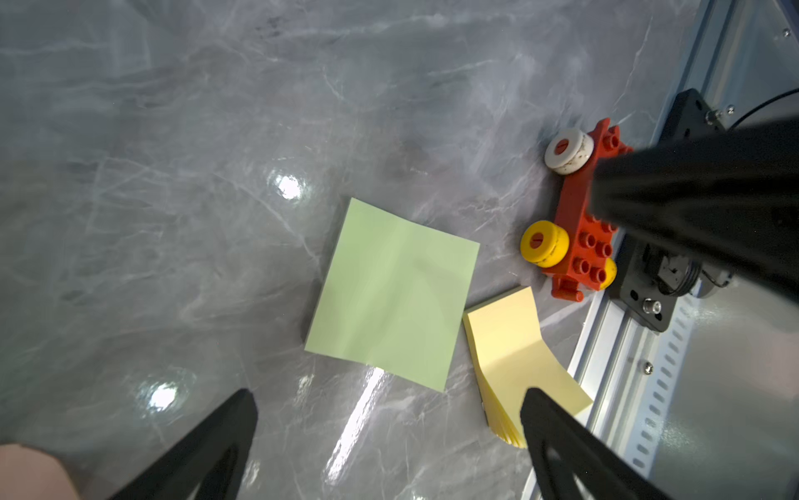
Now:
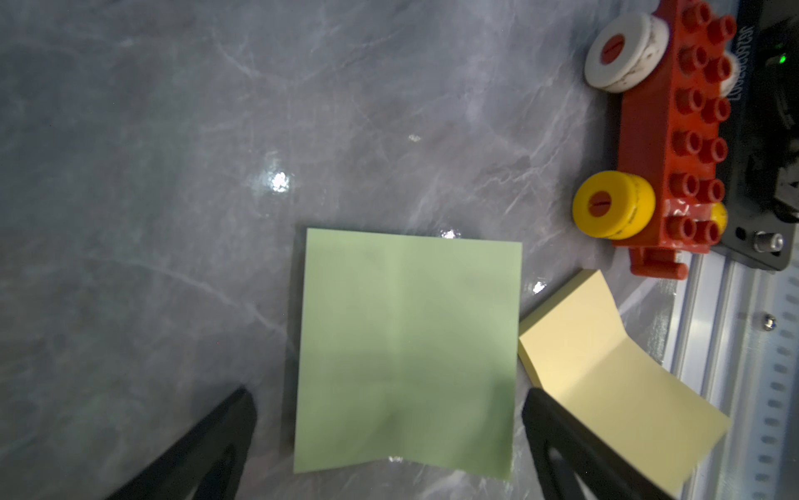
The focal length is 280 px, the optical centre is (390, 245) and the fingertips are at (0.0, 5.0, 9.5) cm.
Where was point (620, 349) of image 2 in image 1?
[535, 346]
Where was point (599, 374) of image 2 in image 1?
[517, 358]
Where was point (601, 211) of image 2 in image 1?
[536, 245]
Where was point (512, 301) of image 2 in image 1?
[464, 278]
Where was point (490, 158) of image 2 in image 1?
[473, 192]
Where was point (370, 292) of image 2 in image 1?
[379, 249]
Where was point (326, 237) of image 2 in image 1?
[361, 206]
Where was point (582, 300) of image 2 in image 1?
[514, 303]
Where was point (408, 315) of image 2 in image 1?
[398, 271]
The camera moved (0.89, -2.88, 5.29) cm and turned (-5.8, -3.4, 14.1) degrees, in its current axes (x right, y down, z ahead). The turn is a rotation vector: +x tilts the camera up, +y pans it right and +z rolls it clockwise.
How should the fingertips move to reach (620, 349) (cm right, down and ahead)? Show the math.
Match in image 1: (535, 346)
Lens distortion: small
Without the rotation = (535, 346) rotated by (5.8, 3.4, -14.1) degrees = (570, 278)
Disparity in y = 278 - 349 = -71 px
Pixels from centre = 278 - 245 = 33 px
Depth = (focal length * move down - pixels from centre * move ahead) / disparity = (280 * (-2.88) - 33 * 5.29) / (-71) = (-806.4 - 174.57) / (-71) = -980.97 / (-71) = 13.8 cm
Right of the camera ~ 11.4 cm
Down from the camera ~ 4.8 cm
Offset = (right, down, depth) - fingertips = (11.4, 4.8, 13.8) - (0.0, 5.0, 9.5) = (11.4, -0.2, 4.3) cm
Between the fingers? no
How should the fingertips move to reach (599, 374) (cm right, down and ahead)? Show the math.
Match in image 1: (517, 358)
Lens distortion: small
Without the rotation = (517, 358) rotated by (5.8, 3.4, -14.1) degrees = (554, 294)
Disparity in y = 294 - 374 = -80 px
Pixels from centre = 294 - 245 = 49 px
Depth = (focal length * move down - pixels from centre * move ahead) / disparity = (280 * (-2.88) - 49 * 5.29) / (-80) = (-806.4 - 259.21) / (-80) = -1065.61 / (-80) = 13.3 cm
Right of the camera ~ 10.0 cm
Down from the camera ~ 5.7 cm
Offset = (right, down, depth) - fingertips = (10.0, 5.7, 13.3) - (0.0, 5.0, 9.5) = (10.0, 0.7, 3.8) cm
Between the fingers? no
